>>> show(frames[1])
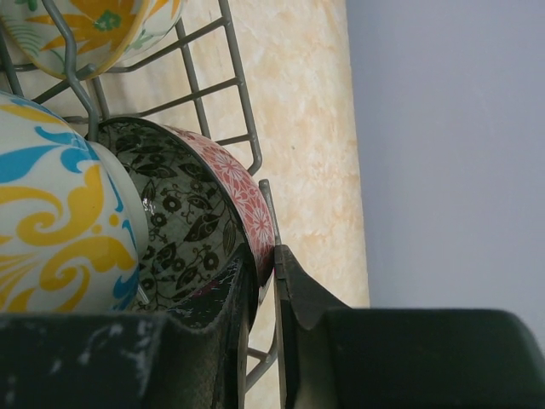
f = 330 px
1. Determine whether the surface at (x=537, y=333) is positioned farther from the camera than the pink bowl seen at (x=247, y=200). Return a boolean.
True
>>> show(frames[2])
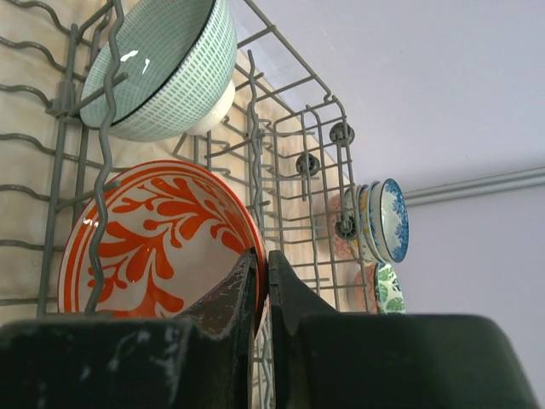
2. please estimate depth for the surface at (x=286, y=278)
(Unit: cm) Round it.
Approximately 10 centimetres.
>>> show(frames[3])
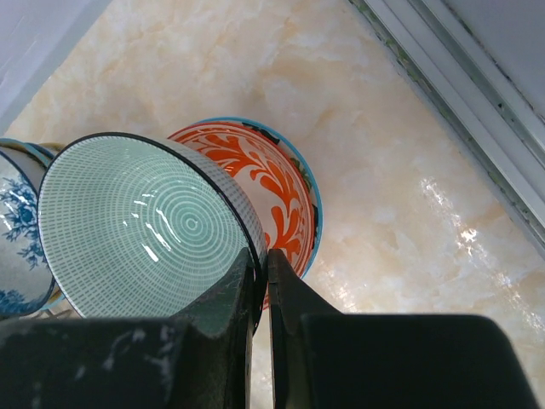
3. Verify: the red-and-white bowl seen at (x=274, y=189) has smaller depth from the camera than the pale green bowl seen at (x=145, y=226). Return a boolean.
False
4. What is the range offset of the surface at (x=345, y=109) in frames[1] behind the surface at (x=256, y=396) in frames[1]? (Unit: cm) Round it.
Approximately 17 centimetres.
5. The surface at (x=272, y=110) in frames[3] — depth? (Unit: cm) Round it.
Approximately 26 centimetres.
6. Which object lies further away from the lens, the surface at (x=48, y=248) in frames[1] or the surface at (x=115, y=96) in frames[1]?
The surface at (x=115, y=96) in frames[1].
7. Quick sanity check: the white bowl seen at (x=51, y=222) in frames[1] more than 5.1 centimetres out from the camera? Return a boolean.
True
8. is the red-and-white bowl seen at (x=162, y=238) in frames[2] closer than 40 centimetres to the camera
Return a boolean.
True
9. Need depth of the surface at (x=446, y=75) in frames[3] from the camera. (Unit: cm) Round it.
Approximately 22 centimetres.
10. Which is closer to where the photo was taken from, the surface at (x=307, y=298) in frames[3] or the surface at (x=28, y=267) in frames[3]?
The surface at (x=307, y=298) in frames[3].
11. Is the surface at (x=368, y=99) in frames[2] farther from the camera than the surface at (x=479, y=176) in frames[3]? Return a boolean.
True
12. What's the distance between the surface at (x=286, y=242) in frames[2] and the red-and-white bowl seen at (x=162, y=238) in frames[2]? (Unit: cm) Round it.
Approximately 25 centimetres.
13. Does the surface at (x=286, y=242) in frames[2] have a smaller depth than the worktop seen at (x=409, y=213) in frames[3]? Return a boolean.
False
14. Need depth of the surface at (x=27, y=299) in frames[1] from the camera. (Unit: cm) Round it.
Approximately 7 centimetres.
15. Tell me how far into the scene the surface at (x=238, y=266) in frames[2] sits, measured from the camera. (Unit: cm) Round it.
Approximately 12 centimetres.
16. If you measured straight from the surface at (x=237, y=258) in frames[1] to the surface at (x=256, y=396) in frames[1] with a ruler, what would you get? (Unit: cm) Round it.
Approximately 24 centimetres.
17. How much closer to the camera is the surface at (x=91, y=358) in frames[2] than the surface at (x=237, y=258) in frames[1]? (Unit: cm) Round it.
9 centimetres.
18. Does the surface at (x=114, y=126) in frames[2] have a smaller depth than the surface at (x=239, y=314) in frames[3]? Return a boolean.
False
